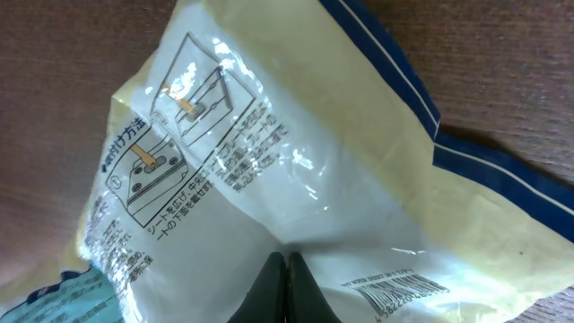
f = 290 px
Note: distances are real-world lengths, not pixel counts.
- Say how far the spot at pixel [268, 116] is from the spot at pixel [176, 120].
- 2.8 cm
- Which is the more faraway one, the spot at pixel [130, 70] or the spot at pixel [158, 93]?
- the spot at pixel [130, 70]
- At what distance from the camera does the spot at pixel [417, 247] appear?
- 7.1 cm
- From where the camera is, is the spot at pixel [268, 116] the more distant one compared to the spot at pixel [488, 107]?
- no
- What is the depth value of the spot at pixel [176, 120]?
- 7.4 cm
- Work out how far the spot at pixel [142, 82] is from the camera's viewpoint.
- 7.6 cm
